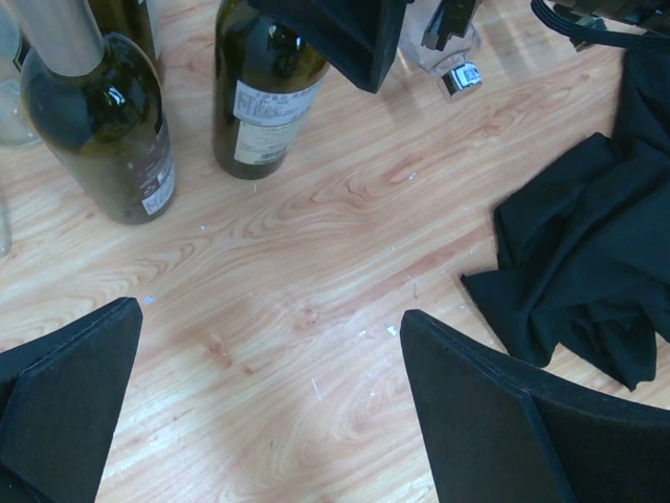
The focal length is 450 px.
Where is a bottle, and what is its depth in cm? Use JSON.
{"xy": [270, 65], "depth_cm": 25.0}
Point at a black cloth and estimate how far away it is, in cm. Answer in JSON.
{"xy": [597, 282], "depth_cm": 40.9}
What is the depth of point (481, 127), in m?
0.491
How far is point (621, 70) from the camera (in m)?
0.531
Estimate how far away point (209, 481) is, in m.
0.394
